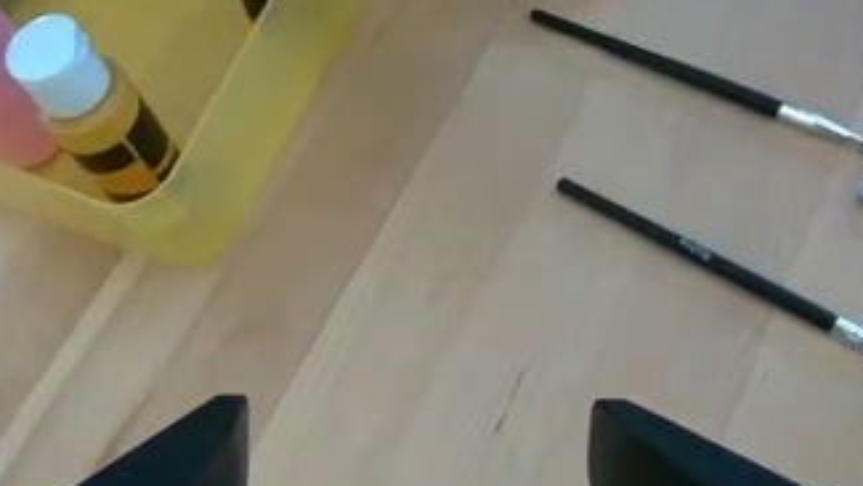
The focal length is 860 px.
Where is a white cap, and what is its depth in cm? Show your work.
Position in the image: (54, 62)
Edges: (21, 28), (97, 103)
Apparent size = √((97 − 21)² + (103 − 28)²) = 107 px
True size ≈ 3.3 cm
Distance from the camera = focal length × true size / apparent size = 860 × 3.3 / 107 = 26.5 cm
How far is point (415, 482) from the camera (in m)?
0.292
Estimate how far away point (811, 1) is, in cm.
33.6
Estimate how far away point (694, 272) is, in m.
0.301
